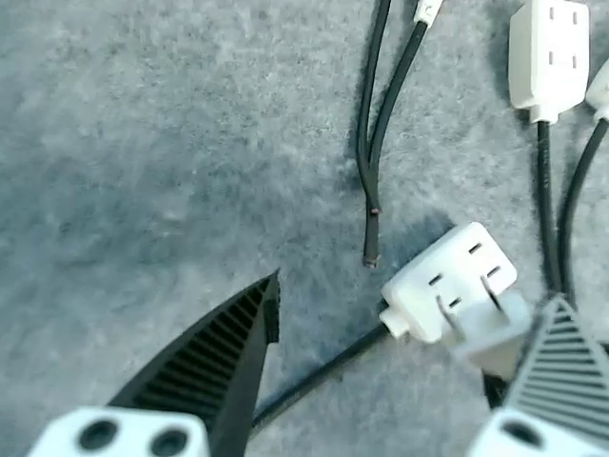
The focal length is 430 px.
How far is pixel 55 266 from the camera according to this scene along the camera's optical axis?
0.827 feet

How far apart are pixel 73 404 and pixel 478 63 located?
0.28 meters

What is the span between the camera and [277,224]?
0.763ft

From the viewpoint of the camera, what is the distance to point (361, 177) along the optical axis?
22.7 cm

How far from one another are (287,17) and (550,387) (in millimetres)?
246

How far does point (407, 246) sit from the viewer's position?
0.21 m

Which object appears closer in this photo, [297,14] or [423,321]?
[423,321]

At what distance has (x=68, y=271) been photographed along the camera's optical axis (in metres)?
0.25

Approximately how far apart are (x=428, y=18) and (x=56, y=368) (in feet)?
0.93

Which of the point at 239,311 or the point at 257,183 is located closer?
the point at 239,311

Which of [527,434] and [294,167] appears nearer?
[527,434]

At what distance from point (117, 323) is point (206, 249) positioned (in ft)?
0.21

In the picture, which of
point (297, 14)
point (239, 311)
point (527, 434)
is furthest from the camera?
point (297, 14)

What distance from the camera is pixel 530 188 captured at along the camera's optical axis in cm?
21.4

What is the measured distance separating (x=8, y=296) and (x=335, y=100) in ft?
0.73

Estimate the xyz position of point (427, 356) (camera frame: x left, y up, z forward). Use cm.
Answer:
(-5.8, -5.9, 20.3)

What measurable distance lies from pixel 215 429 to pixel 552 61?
230 mm

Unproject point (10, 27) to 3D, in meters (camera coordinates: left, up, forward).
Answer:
(0.175, 0.122, 0.254)

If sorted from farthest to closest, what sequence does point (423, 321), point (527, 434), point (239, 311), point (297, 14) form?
point (297, 14) → point (423, 321) → point (239, 311) → point (527, 434)

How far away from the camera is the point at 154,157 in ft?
0.84

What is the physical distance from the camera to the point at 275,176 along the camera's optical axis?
24.1 centimetres

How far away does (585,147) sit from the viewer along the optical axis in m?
0.22

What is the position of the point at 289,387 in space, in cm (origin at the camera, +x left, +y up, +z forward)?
(0.7, -7.5, 20.7)
